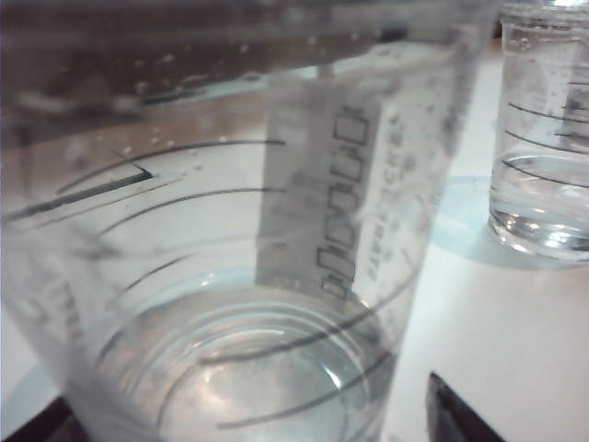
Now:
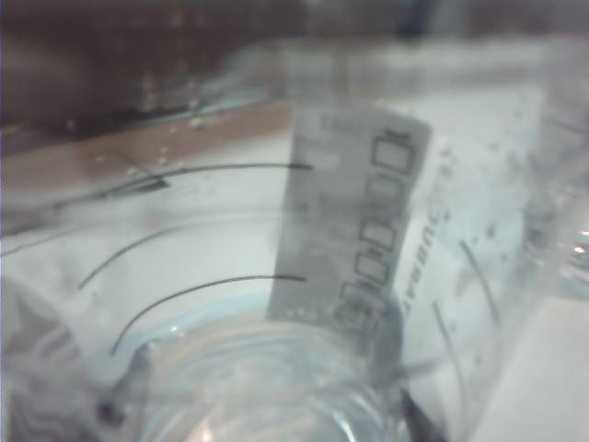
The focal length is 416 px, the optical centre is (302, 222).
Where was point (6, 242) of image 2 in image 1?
out of view
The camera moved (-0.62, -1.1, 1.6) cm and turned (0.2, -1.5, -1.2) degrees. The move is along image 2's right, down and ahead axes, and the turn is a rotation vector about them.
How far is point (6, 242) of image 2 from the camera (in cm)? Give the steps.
Match in image 1: out of view, so can't triangulate
Depth ≈ 22.4 cm
